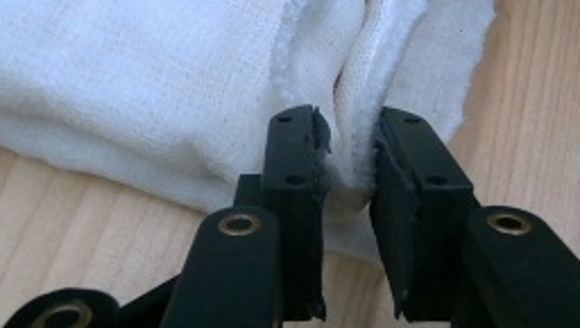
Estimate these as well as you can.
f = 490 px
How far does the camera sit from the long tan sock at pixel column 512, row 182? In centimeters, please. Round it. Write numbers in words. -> Long tan sock not visible
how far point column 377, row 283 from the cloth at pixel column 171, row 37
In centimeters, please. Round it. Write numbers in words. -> Seven centimetres
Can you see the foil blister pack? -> Nope
